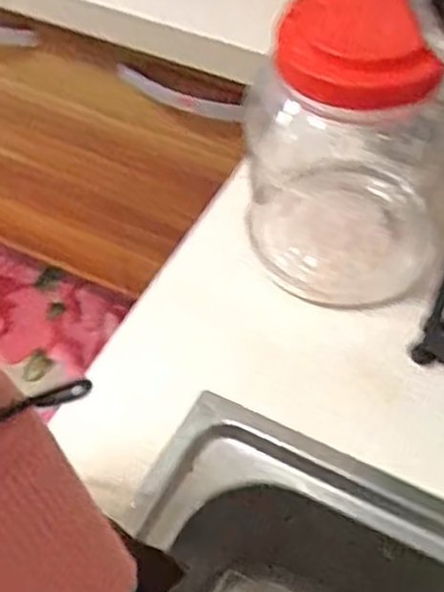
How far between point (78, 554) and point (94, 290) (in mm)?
1185

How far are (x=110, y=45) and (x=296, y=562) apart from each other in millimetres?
659

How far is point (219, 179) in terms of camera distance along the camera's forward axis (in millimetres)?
1053

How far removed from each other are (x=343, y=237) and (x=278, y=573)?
307 mm

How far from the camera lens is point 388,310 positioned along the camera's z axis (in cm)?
62.7

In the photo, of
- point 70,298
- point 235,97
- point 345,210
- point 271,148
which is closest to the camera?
point 271,148

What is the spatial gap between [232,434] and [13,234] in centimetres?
96.1

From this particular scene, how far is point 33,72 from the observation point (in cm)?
108.8

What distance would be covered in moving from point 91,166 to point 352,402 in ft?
2.276

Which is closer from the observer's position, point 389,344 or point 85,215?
point 389,344

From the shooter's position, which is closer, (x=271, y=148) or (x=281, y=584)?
(x=271, y=148)

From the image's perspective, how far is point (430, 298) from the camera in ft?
2.074

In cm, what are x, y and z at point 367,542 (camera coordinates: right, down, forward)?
(11.0, 18.6, 55.3)

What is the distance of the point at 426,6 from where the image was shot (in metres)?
0.400

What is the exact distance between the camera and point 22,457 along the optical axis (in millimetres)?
313

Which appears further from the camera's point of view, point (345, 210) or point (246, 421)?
point (345, 210)

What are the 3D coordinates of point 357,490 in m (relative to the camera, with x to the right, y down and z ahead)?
(0.099, 0.142, 0.537)

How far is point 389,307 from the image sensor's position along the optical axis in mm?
631

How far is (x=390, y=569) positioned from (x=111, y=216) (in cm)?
81.4

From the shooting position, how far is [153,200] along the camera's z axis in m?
1.169

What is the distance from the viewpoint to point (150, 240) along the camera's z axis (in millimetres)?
1241

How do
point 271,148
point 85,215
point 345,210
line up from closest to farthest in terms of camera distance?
point 271,148 < point 345,210 < point 85,215

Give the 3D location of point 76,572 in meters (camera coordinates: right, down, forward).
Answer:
(-0.062, 0.118, 0.315)
